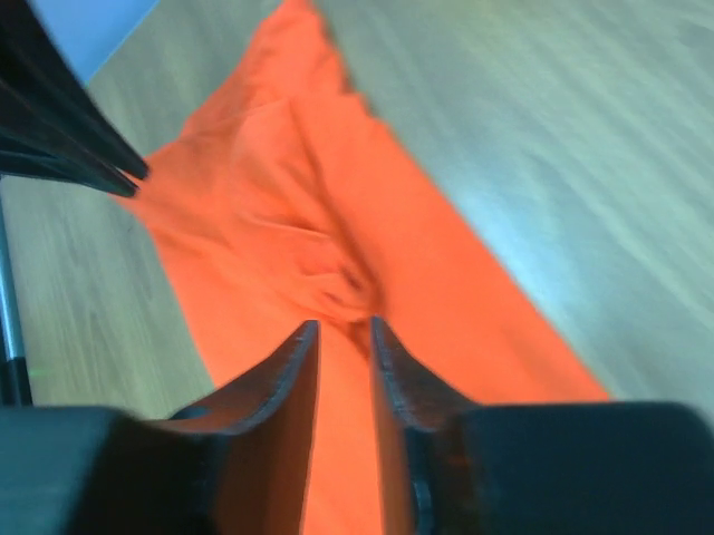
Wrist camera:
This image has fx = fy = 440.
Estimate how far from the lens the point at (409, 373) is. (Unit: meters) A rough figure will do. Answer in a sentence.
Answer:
In this image, the depth of the point at (409, 373) is roughly 0.09 meters.
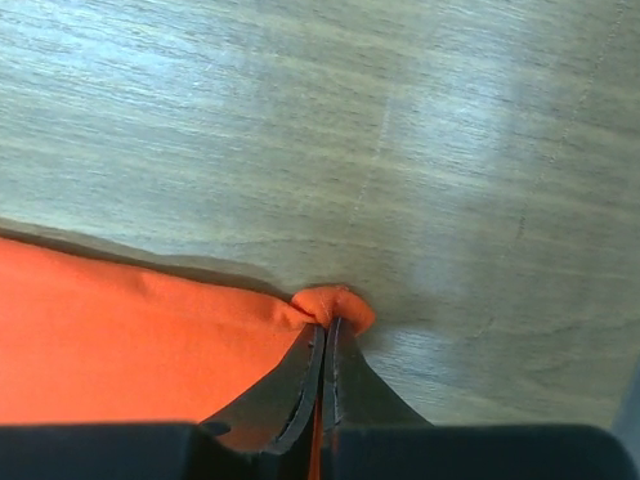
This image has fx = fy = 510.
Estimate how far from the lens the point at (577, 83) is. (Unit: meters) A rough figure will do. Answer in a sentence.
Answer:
In this image, the depth of the point at (577, 83) is roughly 0.13 meters.
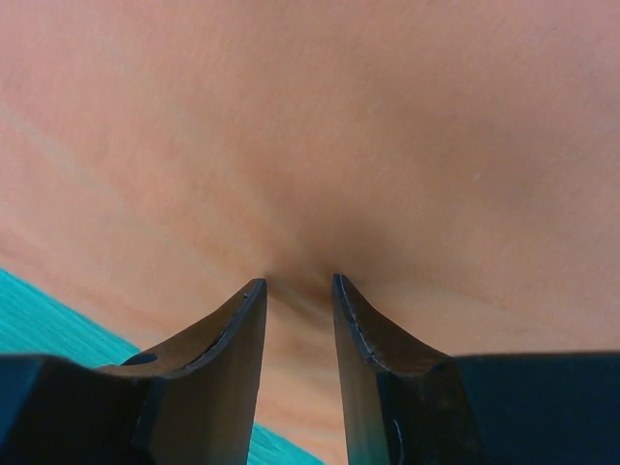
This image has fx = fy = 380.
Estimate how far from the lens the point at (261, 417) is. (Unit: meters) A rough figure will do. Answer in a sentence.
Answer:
In this image, the depth of the point at (261, 417) is roughly 0.21 meters.
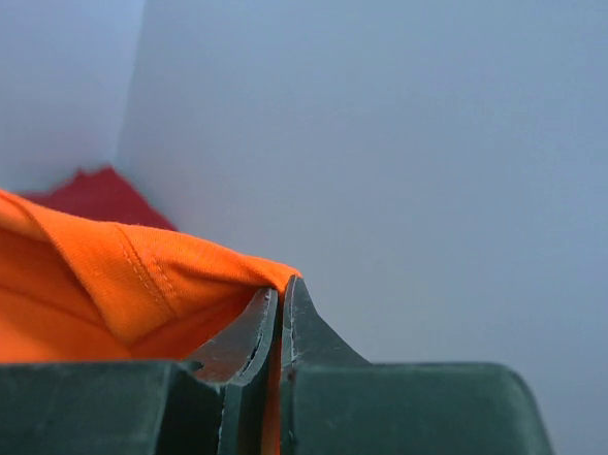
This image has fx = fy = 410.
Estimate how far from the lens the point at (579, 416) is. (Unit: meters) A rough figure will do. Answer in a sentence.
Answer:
In this image, the depth of the point at (579, 416) is roughly 0.58 meters.
